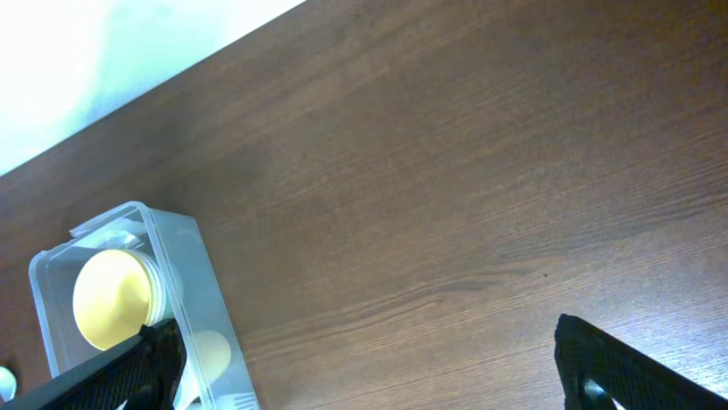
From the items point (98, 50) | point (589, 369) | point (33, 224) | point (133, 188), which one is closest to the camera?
point (589, 369)

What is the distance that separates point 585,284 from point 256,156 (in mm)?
408

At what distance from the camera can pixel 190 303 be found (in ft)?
1.36

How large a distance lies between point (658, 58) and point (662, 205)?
150mm

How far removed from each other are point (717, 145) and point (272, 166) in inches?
18.67

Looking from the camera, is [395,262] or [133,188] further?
[133,188]

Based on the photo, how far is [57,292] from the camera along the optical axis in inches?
17.95

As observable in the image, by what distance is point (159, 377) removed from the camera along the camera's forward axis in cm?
8.5

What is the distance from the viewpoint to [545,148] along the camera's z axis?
0.39 metres

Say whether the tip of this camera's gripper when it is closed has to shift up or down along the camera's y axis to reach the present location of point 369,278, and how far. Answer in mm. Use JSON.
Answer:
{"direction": "down", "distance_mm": 52}

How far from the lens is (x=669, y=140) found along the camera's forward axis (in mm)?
363

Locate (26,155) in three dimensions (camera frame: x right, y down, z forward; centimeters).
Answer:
(-54.4, -7.8, 59.5)

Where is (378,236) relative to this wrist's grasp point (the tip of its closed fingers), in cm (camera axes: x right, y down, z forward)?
(2.1, 0.3, 33.7)

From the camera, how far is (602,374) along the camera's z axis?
76 millimetres

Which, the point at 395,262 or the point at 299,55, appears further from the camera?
the point at 299,55

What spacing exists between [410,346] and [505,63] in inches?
13.17

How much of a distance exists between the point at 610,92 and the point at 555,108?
0.178ft

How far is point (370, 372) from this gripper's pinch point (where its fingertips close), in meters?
0.36

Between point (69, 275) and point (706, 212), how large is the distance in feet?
2.38

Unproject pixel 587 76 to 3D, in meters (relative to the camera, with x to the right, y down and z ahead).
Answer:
(0.241, -0.134, 0.388)

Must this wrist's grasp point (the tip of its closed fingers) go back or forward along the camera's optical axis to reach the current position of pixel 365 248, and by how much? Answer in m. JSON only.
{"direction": "forward", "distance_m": 0.340}

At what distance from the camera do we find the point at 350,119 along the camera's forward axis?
1.496 feet

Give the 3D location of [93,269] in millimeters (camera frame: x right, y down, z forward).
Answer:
(-329, 81, 451)

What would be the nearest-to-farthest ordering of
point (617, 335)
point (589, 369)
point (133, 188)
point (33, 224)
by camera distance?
point (589, 369)
point (617, 335)
point (133, 188)
point (33, 224)

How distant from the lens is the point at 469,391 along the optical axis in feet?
1.28

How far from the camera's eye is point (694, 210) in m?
0.35

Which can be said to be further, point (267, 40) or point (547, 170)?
point (267, 40)
